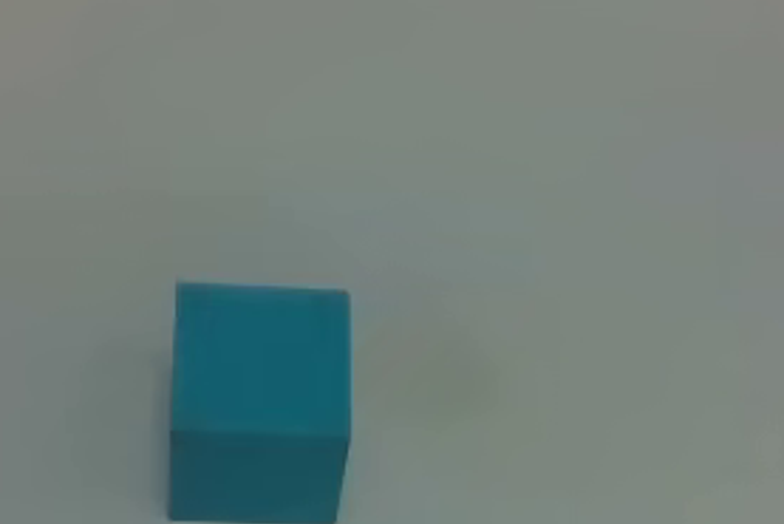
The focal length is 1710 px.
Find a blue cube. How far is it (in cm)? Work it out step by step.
Position in the image: (261, 406)
Opposite edges: (170, 401), (348, 408)
Size in the image = √((348 − 170)² + (408 − 401)²) = 178 px
Real size ≈ 3.8 cm
Depth = focal length × real size / size in the image = 1710 × 3.8 / 178 = 36.5 cm
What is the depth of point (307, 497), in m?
0.38
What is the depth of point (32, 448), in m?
0.40
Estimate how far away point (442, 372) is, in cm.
42.3
